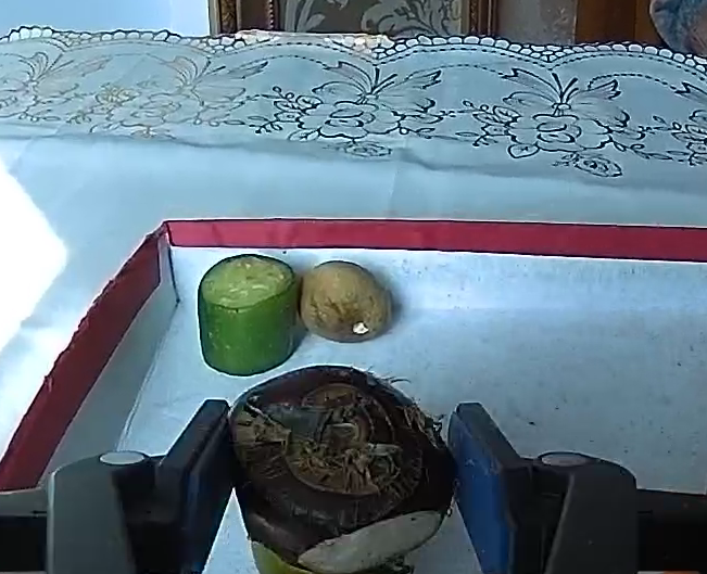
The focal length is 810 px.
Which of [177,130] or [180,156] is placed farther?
[177,130]

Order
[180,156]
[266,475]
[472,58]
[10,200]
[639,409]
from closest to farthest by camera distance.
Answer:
[266,475] → [639,409] → [10,200] → [180,156] → [472,58]

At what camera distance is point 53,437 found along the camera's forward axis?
210 millimetres

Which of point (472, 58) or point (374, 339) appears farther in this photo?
point (472, 58)

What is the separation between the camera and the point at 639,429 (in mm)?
241

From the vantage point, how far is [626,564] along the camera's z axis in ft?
0.251

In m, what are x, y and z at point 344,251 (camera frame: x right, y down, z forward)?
(-0.003, -0.013, 0.288)

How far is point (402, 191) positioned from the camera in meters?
0.382

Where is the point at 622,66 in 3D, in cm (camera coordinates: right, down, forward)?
(18.8, -15.1, 53.0)

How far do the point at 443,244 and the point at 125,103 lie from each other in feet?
0.929

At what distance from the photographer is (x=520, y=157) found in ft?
1.367

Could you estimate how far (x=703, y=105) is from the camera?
0.488m

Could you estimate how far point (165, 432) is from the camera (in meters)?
0.244

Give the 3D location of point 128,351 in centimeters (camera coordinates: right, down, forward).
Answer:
(-7.2, 2.1, 25.5)

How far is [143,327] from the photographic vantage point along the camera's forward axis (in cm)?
26.8

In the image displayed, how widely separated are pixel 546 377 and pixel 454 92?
280 millimetres

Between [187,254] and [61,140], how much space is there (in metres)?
0.190

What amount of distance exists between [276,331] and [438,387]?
0.181ft

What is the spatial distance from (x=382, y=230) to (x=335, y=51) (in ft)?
1.019

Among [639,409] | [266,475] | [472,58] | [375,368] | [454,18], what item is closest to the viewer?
[266,475]

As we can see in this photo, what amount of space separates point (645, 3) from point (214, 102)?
847mm

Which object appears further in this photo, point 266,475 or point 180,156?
point 180,156

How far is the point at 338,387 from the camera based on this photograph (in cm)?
14.8
